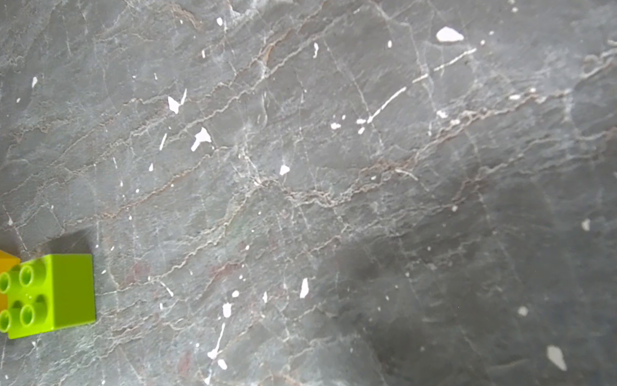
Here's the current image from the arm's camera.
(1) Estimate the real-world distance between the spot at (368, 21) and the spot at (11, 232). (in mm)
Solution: 224 mm
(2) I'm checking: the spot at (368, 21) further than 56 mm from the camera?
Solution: Yes
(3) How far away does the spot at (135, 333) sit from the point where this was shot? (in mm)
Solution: 165 mm
